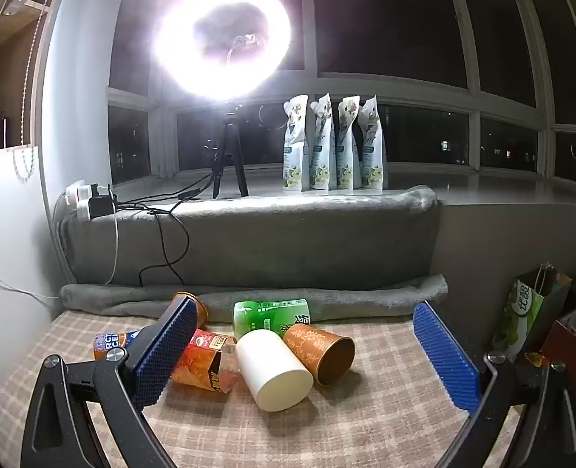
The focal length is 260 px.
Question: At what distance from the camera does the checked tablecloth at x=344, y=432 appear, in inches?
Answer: Approx. 9.2in

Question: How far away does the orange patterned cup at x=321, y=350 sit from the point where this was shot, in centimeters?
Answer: Approx. 29.7cm

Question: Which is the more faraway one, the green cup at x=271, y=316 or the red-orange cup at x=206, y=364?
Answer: The green cup

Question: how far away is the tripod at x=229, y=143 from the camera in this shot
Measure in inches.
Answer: Approx. 19.6in

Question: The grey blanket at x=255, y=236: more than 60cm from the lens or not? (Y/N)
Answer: N

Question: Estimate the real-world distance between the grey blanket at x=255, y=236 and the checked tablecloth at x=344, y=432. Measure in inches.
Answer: Approx. 13.2in

